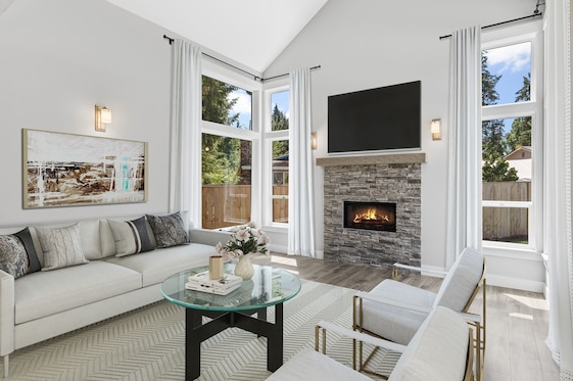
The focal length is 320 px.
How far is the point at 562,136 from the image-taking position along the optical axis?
2201 millimetres

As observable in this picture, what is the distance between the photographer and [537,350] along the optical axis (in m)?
2.52

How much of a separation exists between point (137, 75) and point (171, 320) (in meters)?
3.09

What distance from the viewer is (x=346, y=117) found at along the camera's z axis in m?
5.24

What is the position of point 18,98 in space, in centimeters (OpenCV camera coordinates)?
(-264, -91, 322)

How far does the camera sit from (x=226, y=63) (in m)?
5.46

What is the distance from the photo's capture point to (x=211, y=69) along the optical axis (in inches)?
208

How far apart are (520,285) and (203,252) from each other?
387 centimetres

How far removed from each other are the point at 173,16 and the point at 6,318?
3926 millimetres

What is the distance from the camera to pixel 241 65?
19.0 ft

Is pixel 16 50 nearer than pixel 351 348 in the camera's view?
No

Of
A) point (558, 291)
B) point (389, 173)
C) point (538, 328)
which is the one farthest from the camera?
point (389, 173)

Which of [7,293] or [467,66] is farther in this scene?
[467,66]

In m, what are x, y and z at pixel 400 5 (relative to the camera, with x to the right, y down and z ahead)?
(1.71, -2.76, 4.75)

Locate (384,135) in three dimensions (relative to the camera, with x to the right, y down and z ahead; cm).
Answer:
(150, -84, 488)

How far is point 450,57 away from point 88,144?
15.4 ft

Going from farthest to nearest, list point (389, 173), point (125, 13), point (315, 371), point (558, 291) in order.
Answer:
point (389, 173) > point (125, 13) > point (558, 291) > point (315, 371)

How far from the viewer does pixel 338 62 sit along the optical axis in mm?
5370

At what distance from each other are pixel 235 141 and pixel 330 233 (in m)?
2.42

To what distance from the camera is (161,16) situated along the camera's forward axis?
435 centimetres

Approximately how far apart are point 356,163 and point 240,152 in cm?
228

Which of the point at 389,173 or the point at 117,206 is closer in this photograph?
the point at 117,206

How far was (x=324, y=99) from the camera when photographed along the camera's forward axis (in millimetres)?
5516
